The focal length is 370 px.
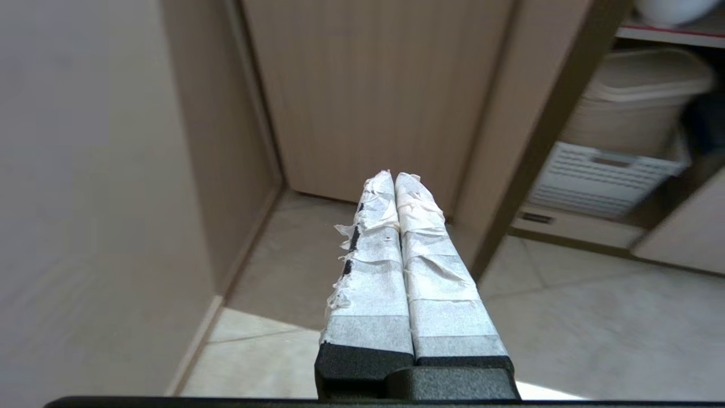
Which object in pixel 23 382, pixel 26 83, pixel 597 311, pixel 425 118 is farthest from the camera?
pixel 597 311

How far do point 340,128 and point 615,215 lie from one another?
68.5 centimetres

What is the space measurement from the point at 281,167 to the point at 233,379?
0.51 m

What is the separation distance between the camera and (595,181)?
0.81 metres

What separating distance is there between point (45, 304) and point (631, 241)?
1073 millimetres

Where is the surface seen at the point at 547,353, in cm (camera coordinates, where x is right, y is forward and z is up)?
(39.0, 76.9, -30.4)

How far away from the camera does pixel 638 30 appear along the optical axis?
596 mm

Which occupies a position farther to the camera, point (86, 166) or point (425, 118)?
point (425, 118)

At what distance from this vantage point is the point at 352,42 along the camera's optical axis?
0.59 meters

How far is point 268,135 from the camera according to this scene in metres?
0.87

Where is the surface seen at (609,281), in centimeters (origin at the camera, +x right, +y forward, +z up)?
(58.8, 86.9, -17.3)

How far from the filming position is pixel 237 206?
817 millimetres

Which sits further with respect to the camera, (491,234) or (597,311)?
(597,311)

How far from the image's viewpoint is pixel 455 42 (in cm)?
55.6

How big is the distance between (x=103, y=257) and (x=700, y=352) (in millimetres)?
1113

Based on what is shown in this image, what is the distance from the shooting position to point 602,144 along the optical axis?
0.75 m

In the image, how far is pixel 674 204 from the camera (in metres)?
0.74

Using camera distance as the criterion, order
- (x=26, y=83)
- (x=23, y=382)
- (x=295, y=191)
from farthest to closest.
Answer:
1. (x=295, y=191)
2. (x=23, y=382)
3. (x=26, y=83)

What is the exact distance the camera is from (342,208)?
101.0 centimetres

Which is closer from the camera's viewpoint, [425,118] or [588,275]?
[425,118]

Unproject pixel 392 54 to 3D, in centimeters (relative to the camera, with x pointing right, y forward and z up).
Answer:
(4.9, 59.8, 25.0)

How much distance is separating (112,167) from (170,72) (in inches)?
6.51

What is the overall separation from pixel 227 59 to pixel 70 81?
310 millimetres
